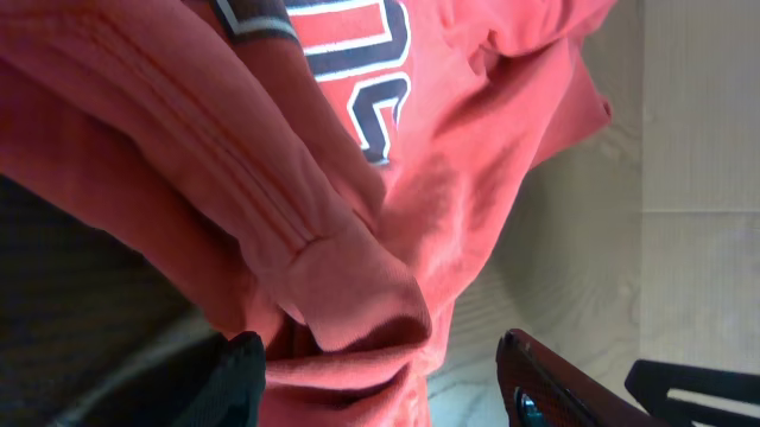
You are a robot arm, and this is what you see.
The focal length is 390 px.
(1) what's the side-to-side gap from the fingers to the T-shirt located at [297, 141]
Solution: left 1.8 centimeters
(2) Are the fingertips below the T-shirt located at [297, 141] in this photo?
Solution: yes
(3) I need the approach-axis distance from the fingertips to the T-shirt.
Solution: 1.1 centimeters
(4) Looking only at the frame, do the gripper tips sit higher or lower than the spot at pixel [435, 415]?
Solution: higher
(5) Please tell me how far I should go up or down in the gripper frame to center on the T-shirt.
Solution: up 5.0 centimeters
